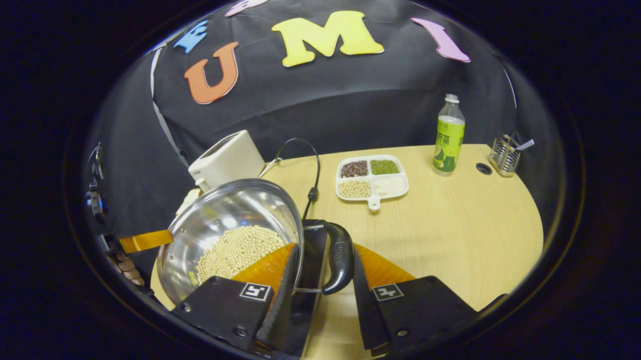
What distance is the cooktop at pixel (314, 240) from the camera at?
21.0cm.

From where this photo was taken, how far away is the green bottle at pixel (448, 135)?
23.8cm.

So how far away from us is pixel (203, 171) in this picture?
29.8cm.

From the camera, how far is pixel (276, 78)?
43.4cm.

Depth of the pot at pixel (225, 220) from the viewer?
23.2cm.

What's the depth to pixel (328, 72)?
41.3cm.

